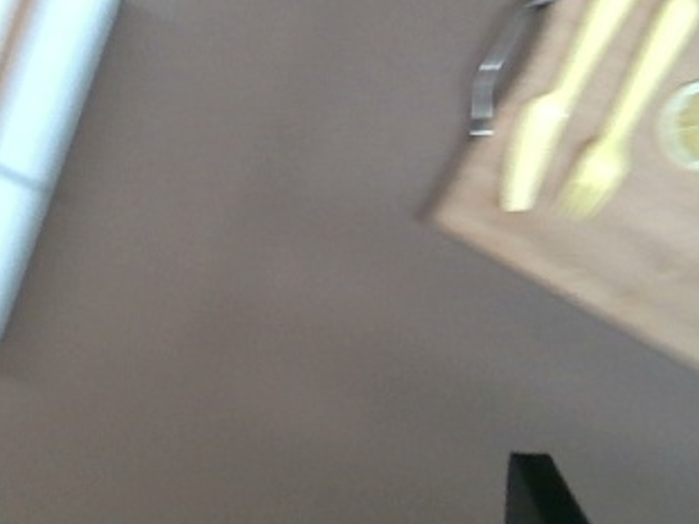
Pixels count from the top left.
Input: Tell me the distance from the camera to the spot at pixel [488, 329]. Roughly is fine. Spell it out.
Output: Sixty centimetres
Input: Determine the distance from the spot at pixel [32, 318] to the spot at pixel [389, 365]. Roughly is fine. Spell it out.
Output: Twenty-three centimetres
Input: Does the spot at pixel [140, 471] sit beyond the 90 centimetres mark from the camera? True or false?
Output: False
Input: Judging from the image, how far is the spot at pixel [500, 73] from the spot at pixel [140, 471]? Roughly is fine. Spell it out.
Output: Thirty-five centimetres
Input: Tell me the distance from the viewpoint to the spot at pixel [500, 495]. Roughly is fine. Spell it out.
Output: Sixty-three centimetres
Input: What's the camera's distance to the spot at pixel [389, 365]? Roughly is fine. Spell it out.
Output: Fifty-nine centimetres
